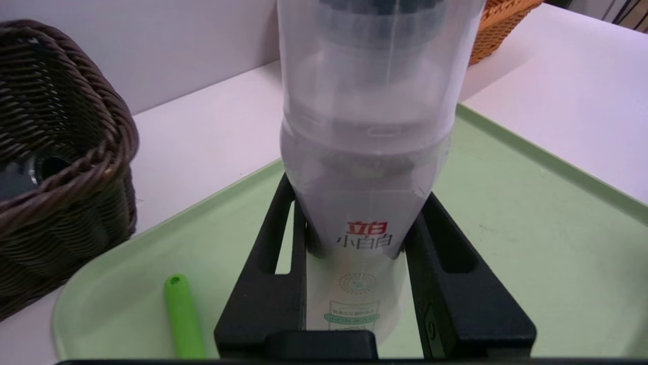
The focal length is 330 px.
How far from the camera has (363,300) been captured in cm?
13.7

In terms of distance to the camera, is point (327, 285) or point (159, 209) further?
point (159, 209)

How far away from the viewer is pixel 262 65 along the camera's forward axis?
418 mm

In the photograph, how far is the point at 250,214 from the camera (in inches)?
10.23

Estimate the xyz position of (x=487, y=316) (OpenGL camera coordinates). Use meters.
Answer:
(0.044, -0.035, -0.086)

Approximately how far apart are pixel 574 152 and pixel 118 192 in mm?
389

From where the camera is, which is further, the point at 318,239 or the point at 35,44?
the point at 35,44

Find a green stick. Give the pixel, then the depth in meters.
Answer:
(183,317), 0.193 meters

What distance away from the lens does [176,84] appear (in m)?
0.359

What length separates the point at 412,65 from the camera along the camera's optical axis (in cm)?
8.4

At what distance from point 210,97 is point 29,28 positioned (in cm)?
16.0

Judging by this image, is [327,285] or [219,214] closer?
[327,285]

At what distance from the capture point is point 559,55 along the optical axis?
446 mm

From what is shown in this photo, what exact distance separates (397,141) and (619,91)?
45.4 centimetres

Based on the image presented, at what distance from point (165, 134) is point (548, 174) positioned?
366mm

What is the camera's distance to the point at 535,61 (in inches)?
17.14

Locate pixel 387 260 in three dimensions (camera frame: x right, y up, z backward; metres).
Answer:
(0.025, -0.029, -0.127)

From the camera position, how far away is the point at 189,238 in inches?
9.62
